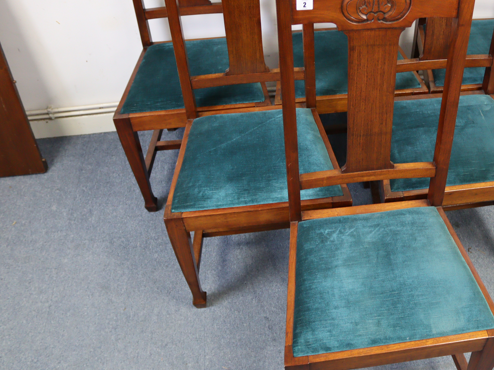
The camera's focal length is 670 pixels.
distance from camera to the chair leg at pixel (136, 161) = 2.23 m.
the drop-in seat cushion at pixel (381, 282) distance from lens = 1.57 m.
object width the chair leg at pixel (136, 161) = 0.05 m.
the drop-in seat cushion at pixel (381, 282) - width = 0.42 m.
